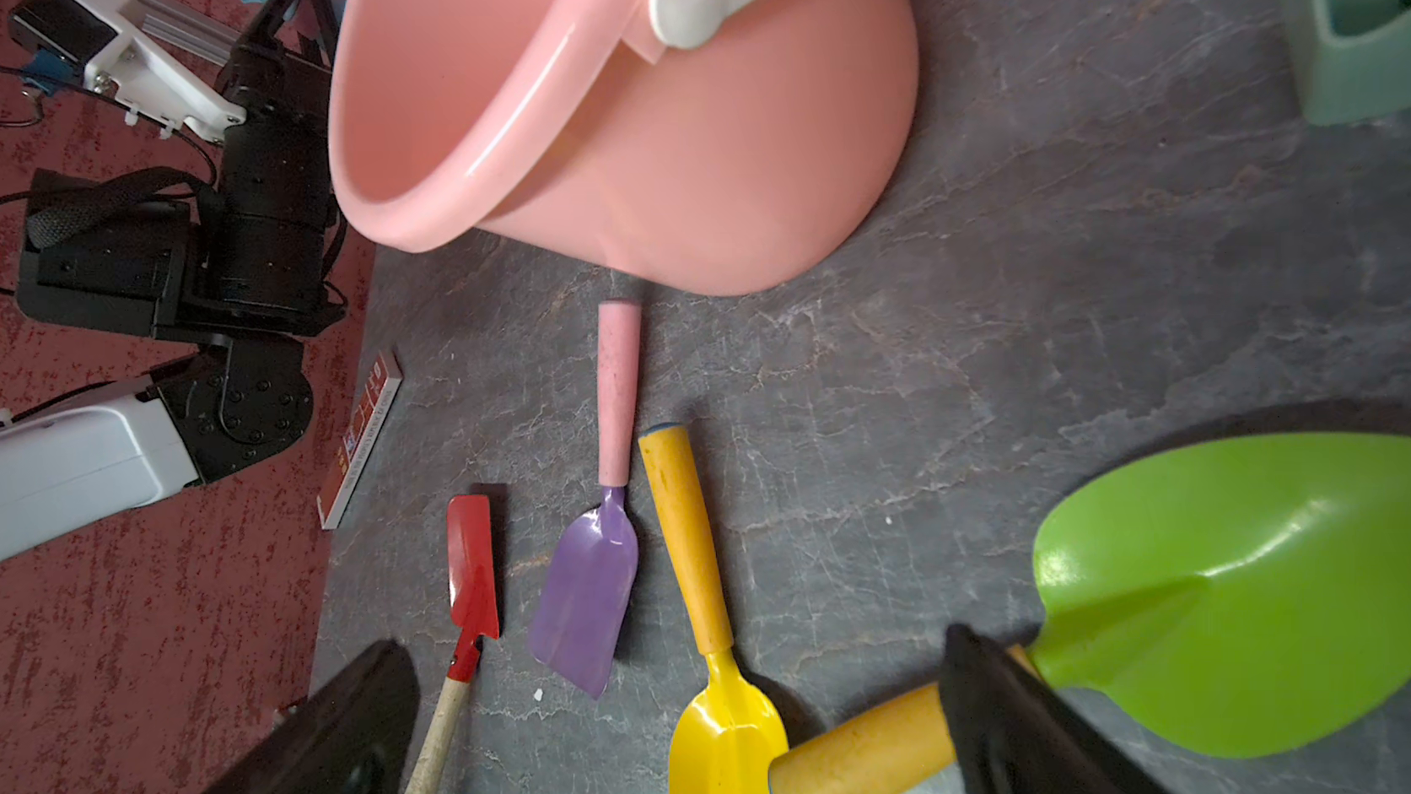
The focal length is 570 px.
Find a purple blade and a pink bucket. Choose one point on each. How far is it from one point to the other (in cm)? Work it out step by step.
Purple blade: pixel (577, 618), depth ≈ 33.2 cm
Pink bucket: pixel (695, 168), depth ≈ 18.5 cm
Offset in the image plane ≈ 21.1 cm
Depth offset = 33.2 − 18.5 = 14.7 cm
Straight-line distance = √(offset in the image plane² + depth offset²) = √(21.1² + 14.7²) = 25.7 cm
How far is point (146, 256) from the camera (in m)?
0.296
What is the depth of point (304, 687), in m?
0.689
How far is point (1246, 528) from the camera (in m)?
0.162
